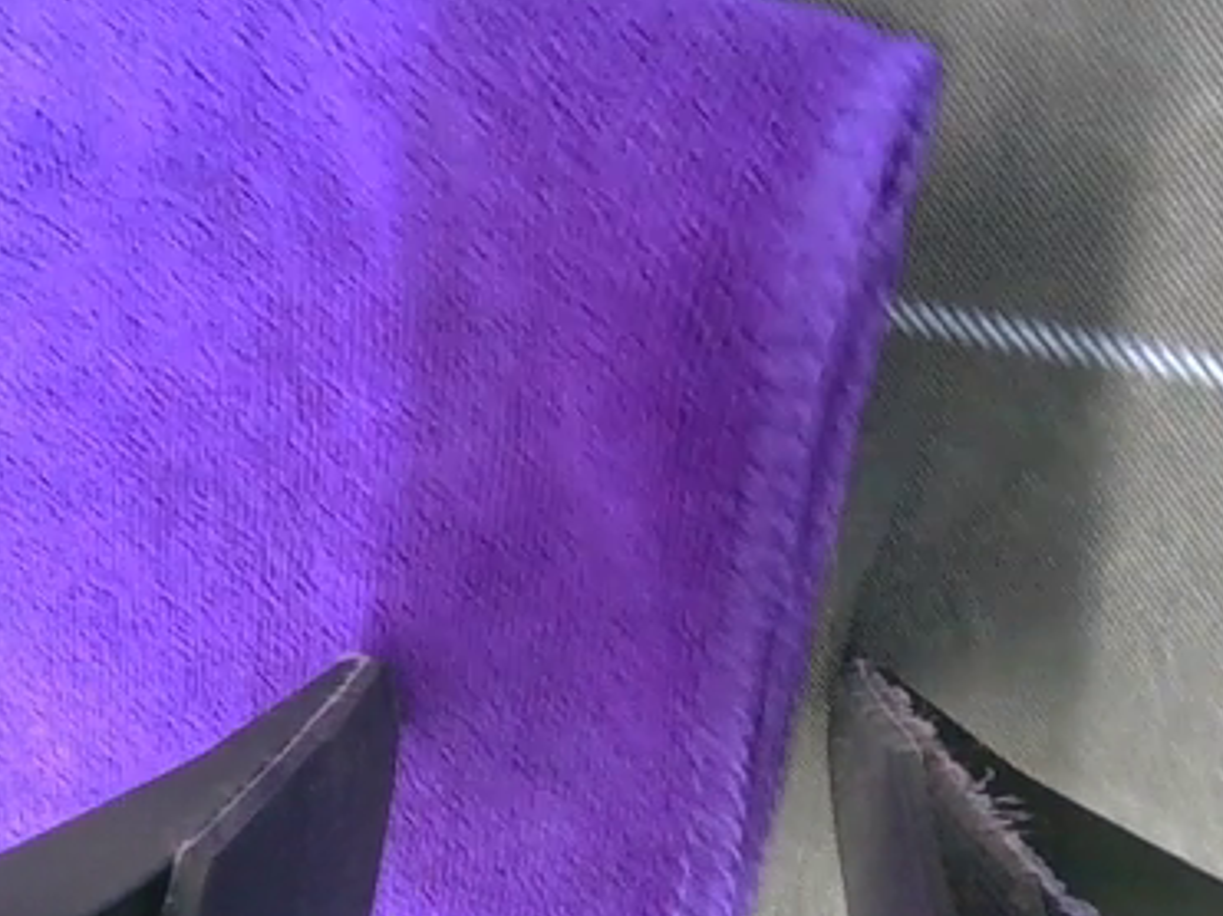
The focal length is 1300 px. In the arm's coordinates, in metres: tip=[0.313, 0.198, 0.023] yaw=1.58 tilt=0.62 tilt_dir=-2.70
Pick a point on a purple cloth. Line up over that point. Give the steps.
Purple cloth: pixel (140, 294)
Where the gripper would land: (607, 697)
Offset right in the image ≈ -0.051 m
Offset up in the image ≈ 0.045 m
Image right, in the arm's axes = (cos(yaw), sin(yaw)) = (cos(1.58), sin(1.58)) = (-0.009, 1.000)
Image up, in the arm's axes = (-sin(yaw), cos(yaw)) = (-1.000, -0.009)
Move = offset right × image right + offset up × image up = -0.051 × (-0.009, 1.000) + 0.045 × (-1.000, -0.009) = (-0.045, -0.051) m
Target = tip + move = (0.313, 0.198) + (-0.045, -0.051) = (0.268, 0.147) m
Distance to move = √((-0.045)² + (-0.051)²) = 0.068 m
Lined up already (within 0.02 m)? 0.068 ≥ 0.02, so no
